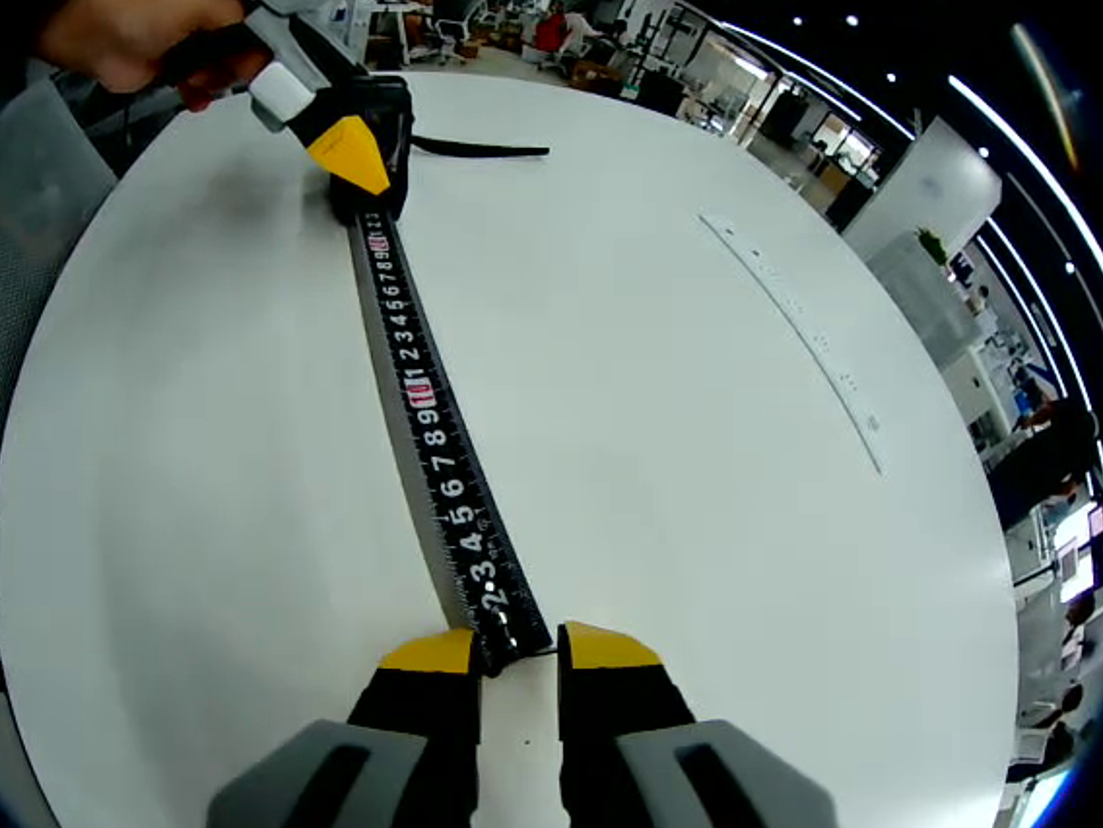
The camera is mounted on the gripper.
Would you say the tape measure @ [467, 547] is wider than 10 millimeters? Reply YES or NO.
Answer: YES
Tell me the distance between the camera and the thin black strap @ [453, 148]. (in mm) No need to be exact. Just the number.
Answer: 271
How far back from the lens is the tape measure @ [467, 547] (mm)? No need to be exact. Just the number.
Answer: 128
